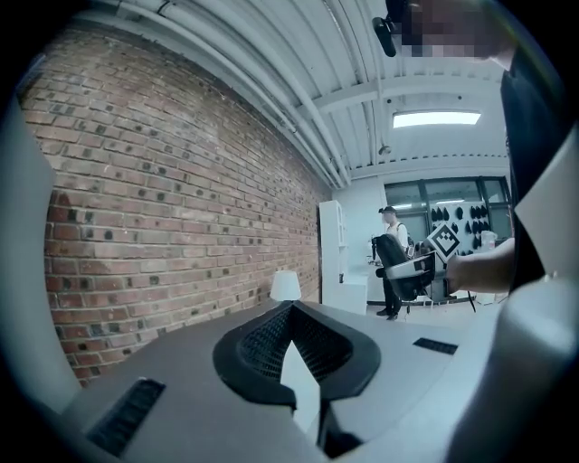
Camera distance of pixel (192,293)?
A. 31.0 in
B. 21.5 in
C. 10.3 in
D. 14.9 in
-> B
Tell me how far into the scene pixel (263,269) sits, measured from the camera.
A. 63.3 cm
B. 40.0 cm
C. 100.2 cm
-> C
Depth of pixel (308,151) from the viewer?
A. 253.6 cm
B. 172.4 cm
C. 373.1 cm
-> B
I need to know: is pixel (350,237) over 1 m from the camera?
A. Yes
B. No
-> A
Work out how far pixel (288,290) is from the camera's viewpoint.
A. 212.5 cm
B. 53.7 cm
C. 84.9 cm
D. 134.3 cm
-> C
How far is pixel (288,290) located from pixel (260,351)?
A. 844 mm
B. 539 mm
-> A
